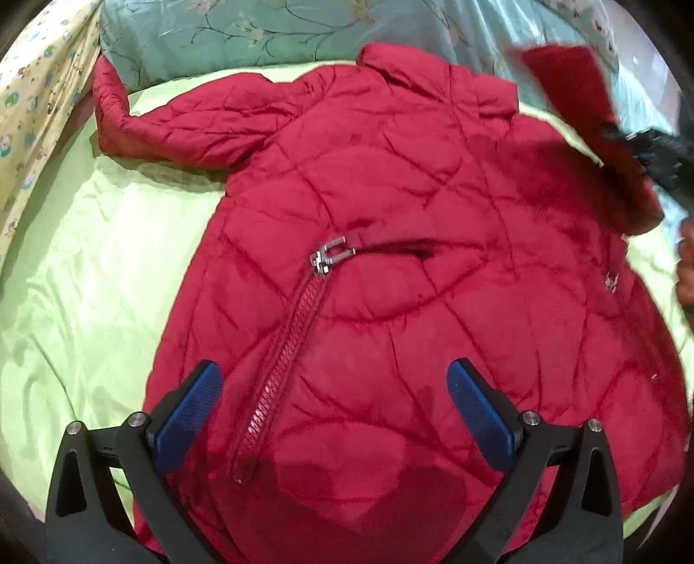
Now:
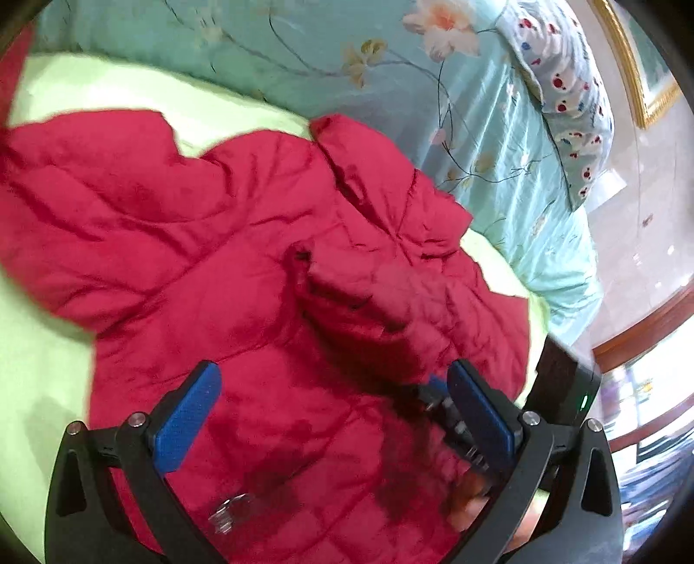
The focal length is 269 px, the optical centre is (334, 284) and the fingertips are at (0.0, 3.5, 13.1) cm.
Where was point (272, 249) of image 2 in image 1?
[348, 105]
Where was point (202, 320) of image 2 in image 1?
[305, 137]
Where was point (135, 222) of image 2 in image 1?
[251, 112]
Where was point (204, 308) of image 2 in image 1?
[304, 132]
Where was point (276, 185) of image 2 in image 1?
[339, 81]
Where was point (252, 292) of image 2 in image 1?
[338, 120]
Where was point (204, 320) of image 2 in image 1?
[306, 136]
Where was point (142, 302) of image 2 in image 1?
[263, 138]
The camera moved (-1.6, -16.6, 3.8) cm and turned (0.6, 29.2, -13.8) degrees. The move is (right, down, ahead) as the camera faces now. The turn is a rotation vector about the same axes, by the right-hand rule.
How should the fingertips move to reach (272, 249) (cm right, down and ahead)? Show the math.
Same point in image 1: (348, 105)
Lens distortion: too large to triangulate
Estimated depth ≈ 18.7 cm
Right of the camera = (x − centre x) × depth / focal length = (272 − 334) × 18.7 / 269 = -4.3 cm
Down from the camera = (y − centre y) × depth / focal length = (249 − 284) × 18.7 / 269 = -2.4 cm
From the fingertips = (right, down, depth) − fingertips = (-4.3, -2.4, 18.7) − (0.0, 3.5, 13.1) = (-4.3, -5.9, 5.6) cm
Would the fingertips close on that exact spot? no
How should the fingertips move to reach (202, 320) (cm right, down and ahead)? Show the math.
Same point in image 1: (305, 137)
Lens distortion: too large to triangulate
Estimated depth ≈ 14.5 cm
Right of the camera ≈ -7.9 cm
Down from the camera ≈ 2.2 cm
From the fingertips = (right, down, depth) − fingertips = (-7.9, 2.2, 14.5) − (0.0, 3.5, 13.1) = (-7.9, -1.3, 1.4) cm
Would the fingertips close on that exact spot? no
